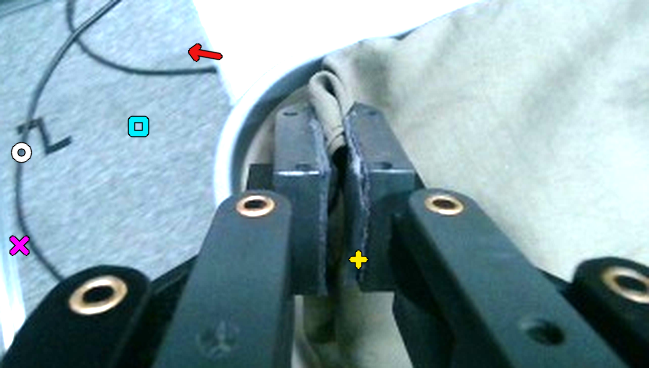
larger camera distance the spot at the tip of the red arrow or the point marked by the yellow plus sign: spot at the tip of the red arrow
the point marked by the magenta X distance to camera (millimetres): 928
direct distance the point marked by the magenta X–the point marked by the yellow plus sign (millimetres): 1082
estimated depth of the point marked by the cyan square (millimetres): 988
